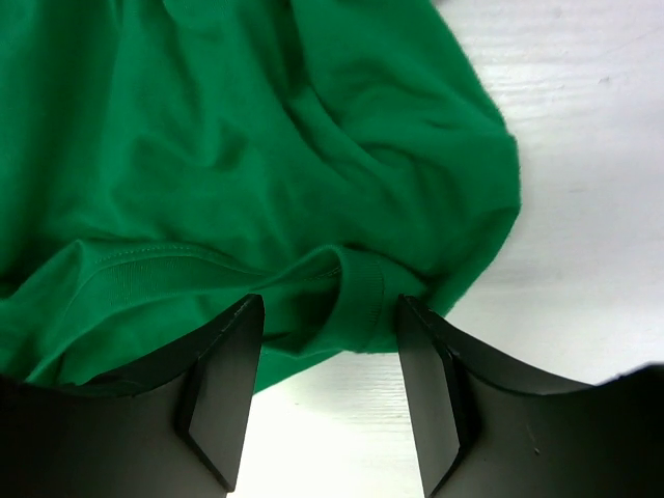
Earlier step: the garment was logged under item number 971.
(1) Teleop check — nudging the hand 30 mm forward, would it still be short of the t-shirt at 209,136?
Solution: yes
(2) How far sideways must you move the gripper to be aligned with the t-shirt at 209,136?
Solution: left 46 mm
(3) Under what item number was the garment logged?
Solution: Item number 971
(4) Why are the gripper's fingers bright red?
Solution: They aren't red; they're black.
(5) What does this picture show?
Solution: Two dark gripper fingers are at a crumpled piece of green fabric with stitched hems, lying on a pale surface.
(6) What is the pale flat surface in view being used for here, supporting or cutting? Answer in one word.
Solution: Supporting
